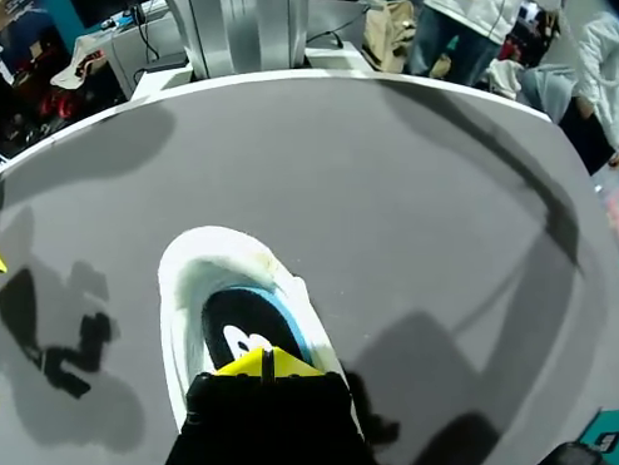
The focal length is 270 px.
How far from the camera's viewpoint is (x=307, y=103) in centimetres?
31.1

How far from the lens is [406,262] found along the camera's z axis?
223 millimetres

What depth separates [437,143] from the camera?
29.9 cm

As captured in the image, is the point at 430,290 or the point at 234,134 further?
the point at 234,134

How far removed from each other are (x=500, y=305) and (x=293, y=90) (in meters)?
0.355

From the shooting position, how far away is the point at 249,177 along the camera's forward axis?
0.251 meters

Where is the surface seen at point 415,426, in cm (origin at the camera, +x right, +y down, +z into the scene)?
(9.2, 15.4, 16.0)

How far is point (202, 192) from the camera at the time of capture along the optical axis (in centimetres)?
24.0

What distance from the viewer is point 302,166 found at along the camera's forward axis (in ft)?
0.857

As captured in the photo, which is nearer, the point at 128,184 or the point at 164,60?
the point at 128,184

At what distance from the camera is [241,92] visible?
319mm

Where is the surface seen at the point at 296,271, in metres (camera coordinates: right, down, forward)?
(-0.010, 0.031, 0.213)

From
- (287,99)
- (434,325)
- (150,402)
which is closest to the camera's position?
(150,402)

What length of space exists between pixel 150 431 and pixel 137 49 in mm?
1159

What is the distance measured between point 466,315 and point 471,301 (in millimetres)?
15

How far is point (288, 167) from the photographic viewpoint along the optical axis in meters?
0.260

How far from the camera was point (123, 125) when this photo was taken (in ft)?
0.946

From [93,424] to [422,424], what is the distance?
292mm

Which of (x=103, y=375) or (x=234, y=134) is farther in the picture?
(x=234, y=134)

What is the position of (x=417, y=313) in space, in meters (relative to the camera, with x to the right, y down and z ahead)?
(0.093, 0.066, 0.203)

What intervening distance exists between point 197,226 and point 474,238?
275 mm

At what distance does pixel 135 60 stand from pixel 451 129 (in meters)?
1.102

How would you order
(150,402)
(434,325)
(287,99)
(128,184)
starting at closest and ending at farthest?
(150,402)
(434,325)
(128,184)
(287,99)
